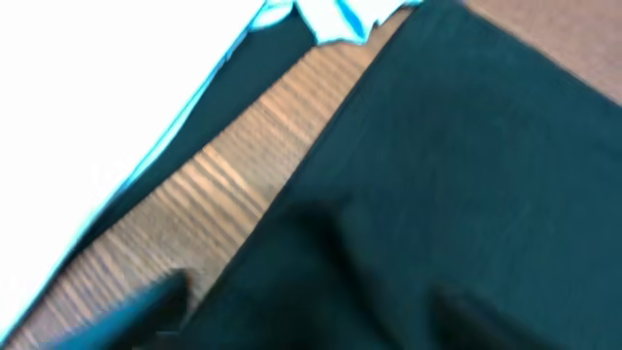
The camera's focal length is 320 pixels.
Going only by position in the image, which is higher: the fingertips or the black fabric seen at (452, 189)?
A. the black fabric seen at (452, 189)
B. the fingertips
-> A
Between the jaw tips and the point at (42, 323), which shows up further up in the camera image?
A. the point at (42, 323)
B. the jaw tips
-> B
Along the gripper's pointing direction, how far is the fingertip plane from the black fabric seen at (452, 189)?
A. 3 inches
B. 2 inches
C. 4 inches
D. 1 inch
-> C
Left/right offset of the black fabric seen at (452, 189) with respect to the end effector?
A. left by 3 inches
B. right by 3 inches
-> B
